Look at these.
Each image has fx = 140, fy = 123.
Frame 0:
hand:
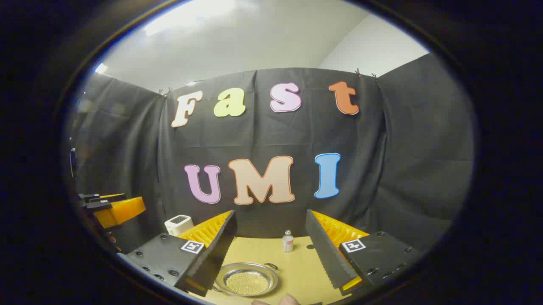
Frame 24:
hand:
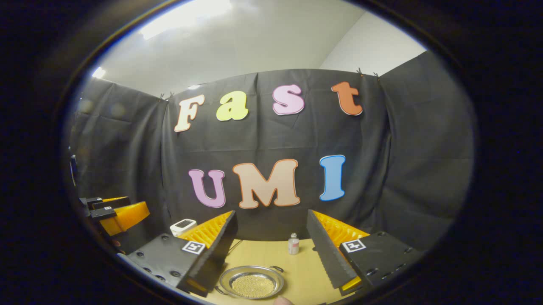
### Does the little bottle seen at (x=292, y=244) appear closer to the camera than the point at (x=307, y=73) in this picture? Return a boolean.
true

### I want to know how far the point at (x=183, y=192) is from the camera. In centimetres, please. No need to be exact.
approximately 80 cm

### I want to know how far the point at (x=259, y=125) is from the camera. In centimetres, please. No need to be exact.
approximately 77 cm

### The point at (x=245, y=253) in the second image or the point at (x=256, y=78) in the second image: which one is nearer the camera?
the point at (x=245, y=253) in the second image

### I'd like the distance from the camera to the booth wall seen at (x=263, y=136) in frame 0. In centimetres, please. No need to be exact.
approximately 77 cm

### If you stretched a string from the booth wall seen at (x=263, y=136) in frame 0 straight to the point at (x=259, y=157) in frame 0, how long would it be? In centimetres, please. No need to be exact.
approximately 14 cm

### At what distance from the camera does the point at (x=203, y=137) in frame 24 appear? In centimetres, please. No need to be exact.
approximately 80 cm

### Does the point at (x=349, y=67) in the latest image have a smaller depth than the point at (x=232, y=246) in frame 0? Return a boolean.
false

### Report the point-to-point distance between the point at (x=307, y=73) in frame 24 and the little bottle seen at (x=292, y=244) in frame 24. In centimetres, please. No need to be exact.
approximately 120 cm

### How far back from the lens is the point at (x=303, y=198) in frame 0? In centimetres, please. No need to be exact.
approximately 76 cm

